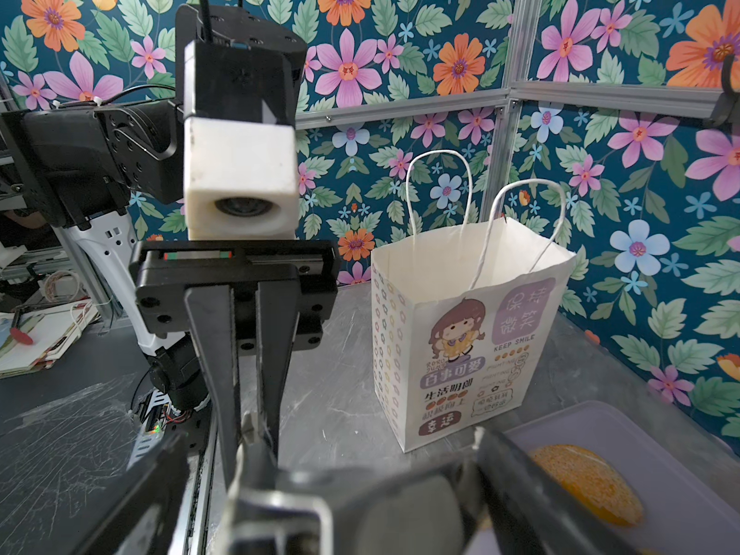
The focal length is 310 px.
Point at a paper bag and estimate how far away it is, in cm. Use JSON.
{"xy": [466, 336], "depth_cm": 37.0}
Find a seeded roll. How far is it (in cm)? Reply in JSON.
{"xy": [587, 484], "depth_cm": 36.5}
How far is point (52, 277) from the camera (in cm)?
86.5
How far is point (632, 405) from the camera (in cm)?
48.8
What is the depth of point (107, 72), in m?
0.575
